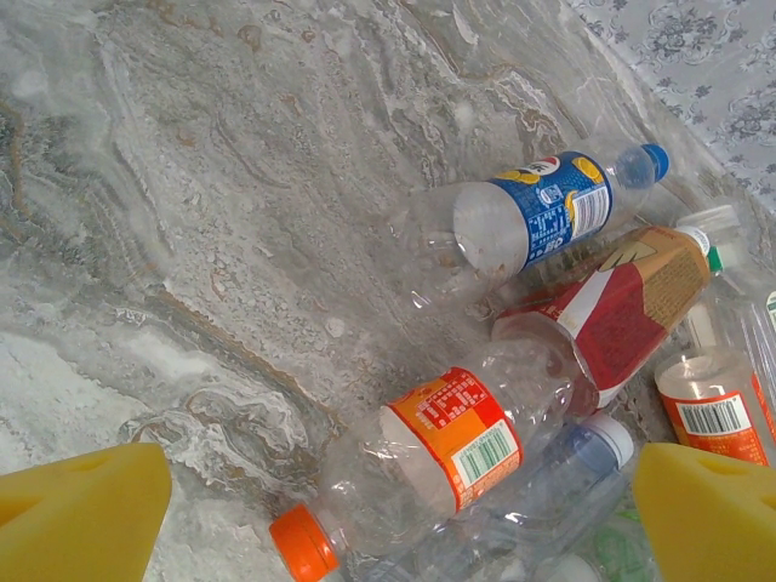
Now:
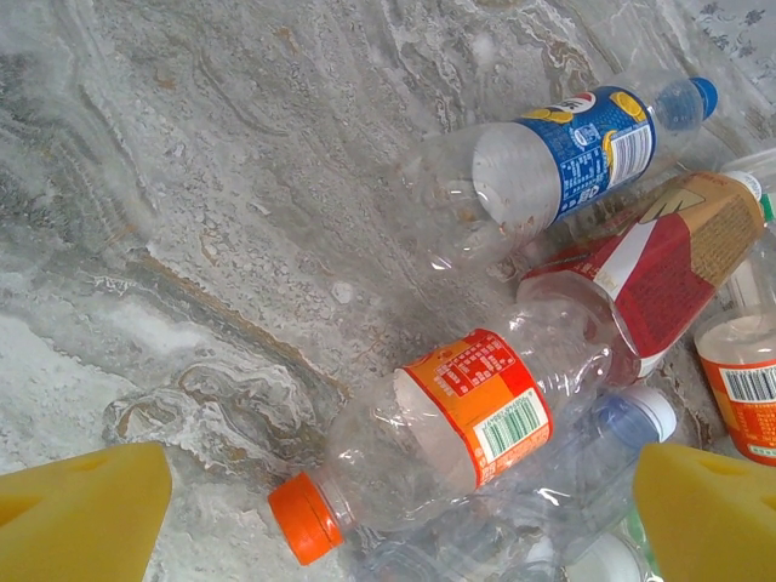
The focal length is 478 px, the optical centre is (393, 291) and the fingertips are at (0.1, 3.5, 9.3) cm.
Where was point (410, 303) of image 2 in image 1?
[395, 338]
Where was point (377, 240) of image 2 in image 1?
[367, 281]
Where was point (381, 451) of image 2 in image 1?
[370, 481]
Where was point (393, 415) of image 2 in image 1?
[380, 448]
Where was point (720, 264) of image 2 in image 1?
[670, 309]
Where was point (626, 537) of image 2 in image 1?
[590, 557]
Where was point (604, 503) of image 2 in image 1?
[569, 525]
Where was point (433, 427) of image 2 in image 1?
[416, 458]
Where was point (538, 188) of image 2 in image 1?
[509, 240]
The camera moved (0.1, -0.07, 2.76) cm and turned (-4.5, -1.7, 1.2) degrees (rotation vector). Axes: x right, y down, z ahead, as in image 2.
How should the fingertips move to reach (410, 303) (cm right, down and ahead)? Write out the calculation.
Same point in image 1: (395, 338)
Lens distortion: small
Without the rotation = (395, 338) rotated by (4.5, 1.7, -1.2) degrees = (410, 300)
Parallax in y = 300 - 303 = -3 px, too small to triangulate
Depth by eye ≈ 24.0 cm
Right of the camera = (x - centre x) * depth / focal length = (410 - 393) * 24.0 / 478 = 0.9 cm
Down from the camera = (y - centre y) * depth / focal length = (303 - 291) * 24.0 / 478 = 0.6 cm
From the fingertips = (right, down, depth) - fingertips = (0.9, 0.6, 24.0) - (0.1, 3.5, 9.3) = (0.8, -2.9, 14.7) cm
Between the fingers? no
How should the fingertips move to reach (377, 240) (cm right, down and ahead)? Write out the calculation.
Same point in image 1: (367, 281)
Lens distortion: small
Without the rotation = (367, 281) rotated by (4.5, 1.7, -1.2) degrees = (381, 244)
Parallax in x = 381 - 377 = 4 px, too small to triangulate
Depth by eye ≈ 23.7 cm
Right of the camera = (x - centre x) * depth / focal length = (377 - 393) * 23.7 / 478 = -0.8 cm
Down from the camera = (y - centre y) * depth / focal length = (240 - 291) * 23.7 / 478 = -2.5 cm
From the fingertips = (right, down, depth) - fingertips = (-0.8, -2.5, 23.7) - (0.1, 3.5, 9.3) = (-0.9, -6.0, 14.4) cm
Between the fingers? no
